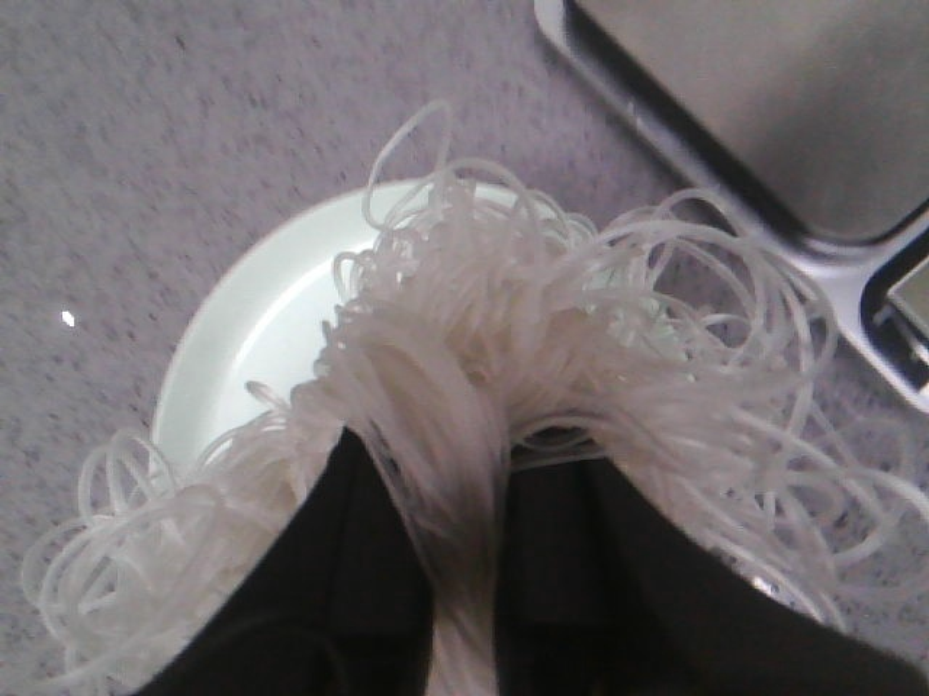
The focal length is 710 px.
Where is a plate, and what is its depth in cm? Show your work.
Position in the image: (256, 329)
Opposite edges: (175, 463), (357, 190)
Size in pixels = sqrt((357 - 175)^2 + (463 - 190)^2) = 328 px
Real size ≈ 11.4 cm
Depth = focal length * real size / size in pixels = 710 * 11.4 / 328 = 24.7 cm
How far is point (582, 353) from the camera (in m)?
0.13
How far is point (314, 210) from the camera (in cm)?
25.5
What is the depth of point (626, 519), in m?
0.09
